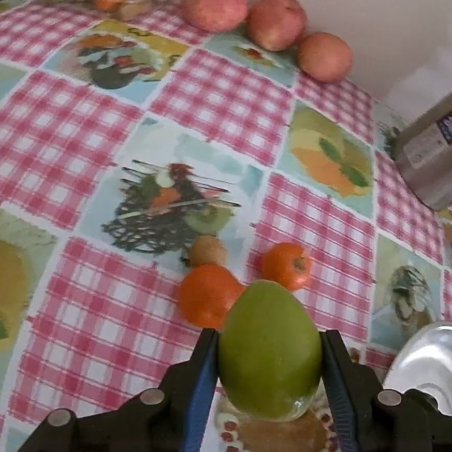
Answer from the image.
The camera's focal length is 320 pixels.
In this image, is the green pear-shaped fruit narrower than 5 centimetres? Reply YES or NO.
YES
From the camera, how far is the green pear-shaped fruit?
Approx. 9.7 centimetres
